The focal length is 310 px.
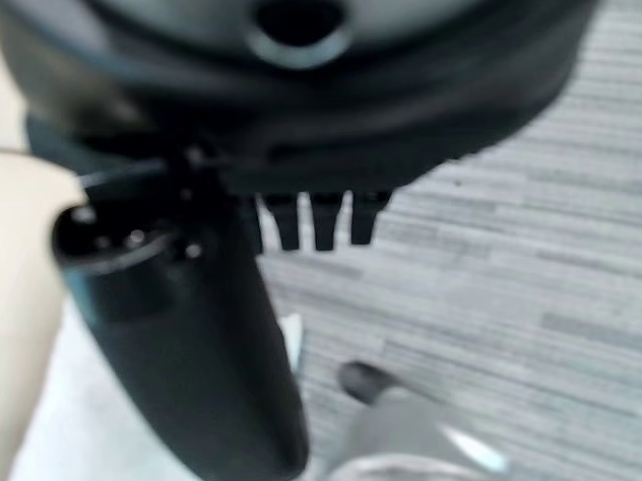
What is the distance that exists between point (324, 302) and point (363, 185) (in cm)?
55.7

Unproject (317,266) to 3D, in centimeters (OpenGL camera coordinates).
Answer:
(-0.8, -5.4, -63.5)

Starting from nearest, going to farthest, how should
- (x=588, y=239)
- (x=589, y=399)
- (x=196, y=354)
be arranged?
(x=196, y=354) → (x=589, y=399) → (x=588, y=239)

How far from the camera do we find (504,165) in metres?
0.62

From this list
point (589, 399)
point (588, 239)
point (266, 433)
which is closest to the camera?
point (266, 433)

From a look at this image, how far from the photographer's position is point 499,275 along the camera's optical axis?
554 millimetres

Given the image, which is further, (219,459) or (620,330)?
(620,330)

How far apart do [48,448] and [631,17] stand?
1.20 meters

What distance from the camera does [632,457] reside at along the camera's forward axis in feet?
1.43

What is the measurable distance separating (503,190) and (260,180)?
0.66m

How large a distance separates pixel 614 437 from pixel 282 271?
612mm

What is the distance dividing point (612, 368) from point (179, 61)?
687 mm

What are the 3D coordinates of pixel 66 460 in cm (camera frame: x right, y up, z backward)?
(-24.8, -21.4, -28.6)

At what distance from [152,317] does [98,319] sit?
11 millimetres

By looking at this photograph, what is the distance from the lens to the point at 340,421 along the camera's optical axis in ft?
1.75

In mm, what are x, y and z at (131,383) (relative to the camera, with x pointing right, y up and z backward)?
(-45, -34, -72)

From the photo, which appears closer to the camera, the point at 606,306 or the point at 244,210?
the point at 244,210

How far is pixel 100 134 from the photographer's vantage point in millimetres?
59

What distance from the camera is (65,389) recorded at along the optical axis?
30.0cm

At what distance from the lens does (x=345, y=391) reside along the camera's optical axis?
0.55 m

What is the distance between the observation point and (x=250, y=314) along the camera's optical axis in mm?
82

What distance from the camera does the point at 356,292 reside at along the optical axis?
60.0 cm
